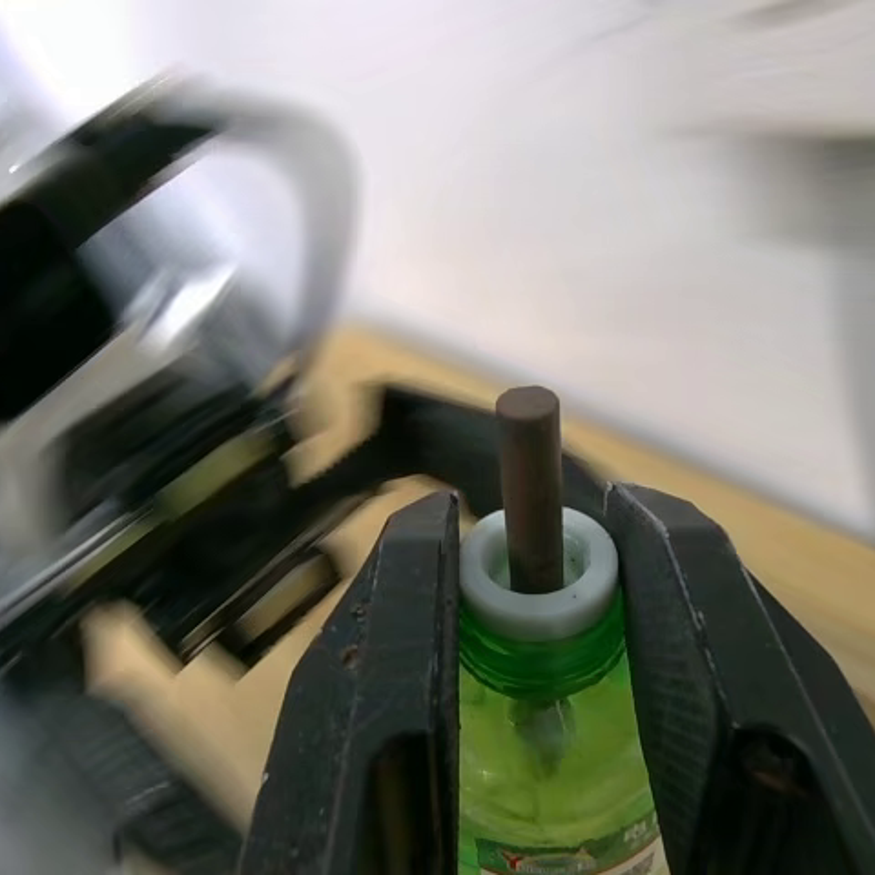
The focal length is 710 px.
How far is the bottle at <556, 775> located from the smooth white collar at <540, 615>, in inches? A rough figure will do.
About 1 inch.
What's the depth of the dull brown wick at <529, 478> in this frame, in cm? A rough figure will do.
About 8 centimeters.
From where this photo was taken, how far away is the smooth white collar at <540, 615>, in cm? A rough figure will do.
About 8 centimeters.
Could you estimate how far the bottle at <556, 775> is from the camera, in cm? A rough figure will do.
About 9 centimeters.
